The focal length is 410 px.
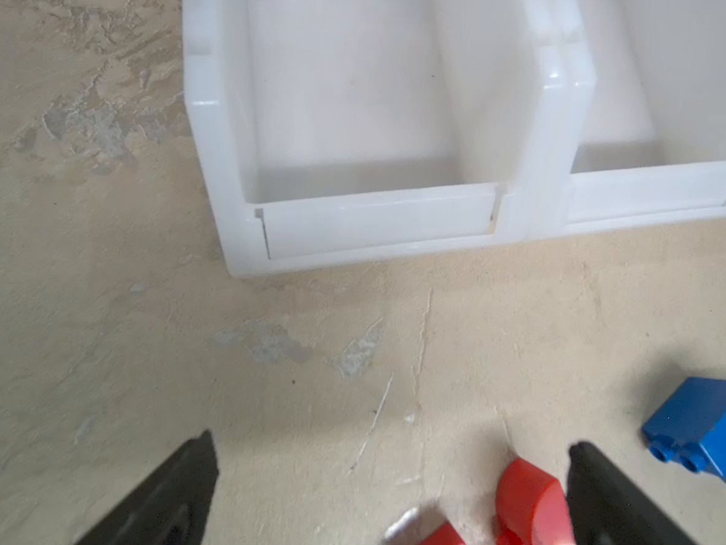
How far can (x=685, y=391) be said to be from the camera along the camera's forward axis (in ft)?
0.632

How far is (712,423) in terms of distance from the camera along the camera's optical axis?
0.171 metres

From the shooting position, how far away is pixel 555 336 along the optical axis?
19.6cm

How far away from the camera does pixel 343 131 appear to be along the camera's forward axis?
0.197 m

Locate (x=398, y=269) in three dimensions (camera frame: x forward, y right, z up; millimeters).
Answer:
(193, 17, 2)

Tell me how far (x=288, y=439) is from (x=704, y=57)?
0.255 meters

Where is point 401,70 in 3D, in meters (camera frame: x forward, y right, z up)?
(0.203, 0.020, 0.097)

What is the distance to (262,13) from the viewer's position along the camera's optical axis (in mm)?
201

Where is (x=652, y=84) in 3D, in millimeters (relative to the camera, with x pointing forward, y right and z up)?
(213, 163, 99)

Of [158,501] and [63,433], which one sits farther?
[63,433]

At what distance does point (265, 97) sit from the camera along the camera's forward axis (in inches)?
7.67

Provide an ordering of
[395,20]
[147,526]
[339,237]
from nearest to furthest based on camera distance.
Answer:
[147,526] < [339,237] < [395,20]

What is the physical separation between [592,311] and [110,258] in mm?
221

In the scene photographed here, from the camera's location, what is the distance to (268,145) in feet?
0.631

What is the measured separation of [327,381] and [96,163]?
5.27 inches

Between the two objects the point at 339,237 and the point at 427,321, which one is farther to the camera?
the point at 427,321

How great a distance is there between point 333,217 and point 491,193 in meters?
0.062

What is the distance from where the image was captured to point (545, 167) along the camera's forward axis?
148mm

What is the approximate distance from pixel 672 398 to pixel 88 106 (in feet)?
0.987

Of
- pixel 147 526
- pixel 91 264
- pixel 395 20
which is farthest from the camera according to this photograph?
pixel 395 20

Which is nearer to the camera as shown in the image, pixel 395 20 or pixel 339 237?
pixel 339 237

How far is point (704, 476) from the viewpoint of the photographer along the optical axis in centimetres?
19.5

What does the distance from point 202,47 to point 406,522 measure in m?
0.180
